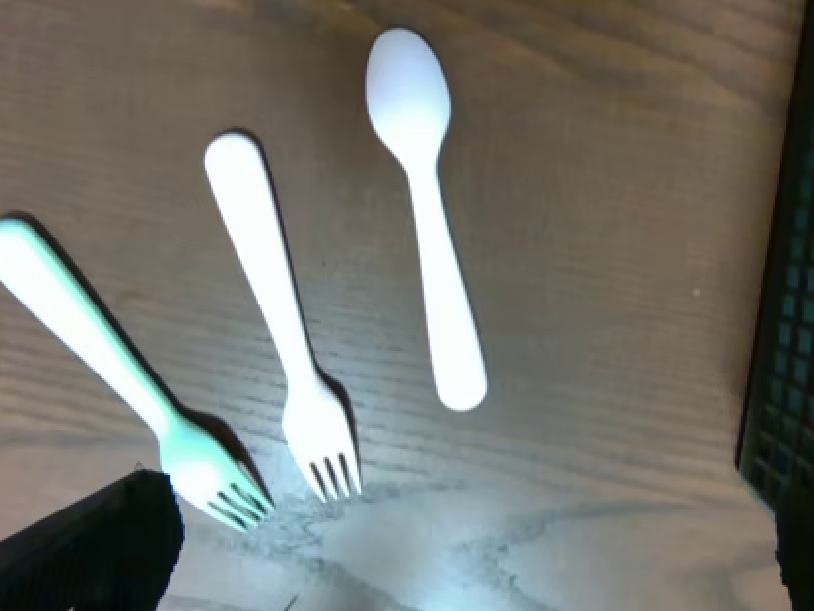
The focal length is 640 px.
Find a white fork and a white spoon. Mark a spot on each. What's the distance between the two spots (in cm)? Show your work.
White fork: pixel (316, 424), depth ~ 27.2 cm
White spoon: pixel (408, 93), depth ~ 25.9 cm
Offset across the image ~ 14.3 cm
Depth offset = 27.2 - 25.9 = 1.3 cm
Total distance = sqrt(offset across the image**2 + depth offset**2) = sqrt(14.3**2 + 1.3**2) = 14.4 cm
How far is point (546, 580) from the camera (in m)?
0.297
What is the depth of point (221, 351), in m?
0.268
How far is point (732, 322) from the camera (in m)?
0.293
